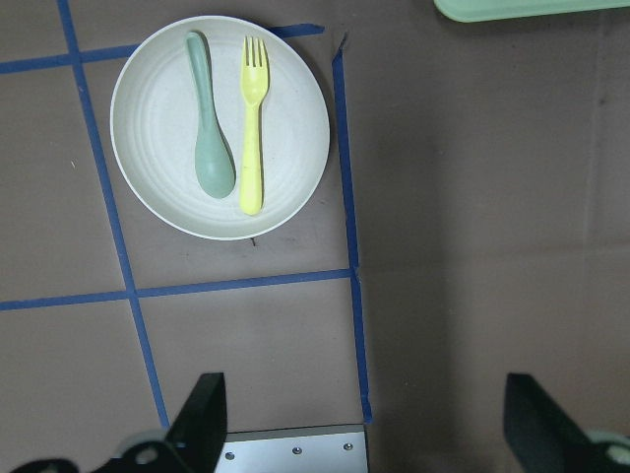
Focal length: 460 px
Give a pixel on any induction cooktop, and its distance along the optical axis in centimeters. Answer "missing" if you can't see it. missing
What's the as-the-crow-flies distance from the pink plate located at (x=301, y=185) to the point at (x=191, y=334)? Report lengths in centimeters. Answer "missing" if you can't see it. missing
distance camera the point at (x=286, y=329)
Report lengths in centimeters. 49.8 cm
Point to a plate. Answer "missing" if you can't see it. (x=157, y=118)
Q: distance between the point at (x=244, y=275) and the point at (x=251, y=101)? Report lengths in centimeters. 17.8 cm
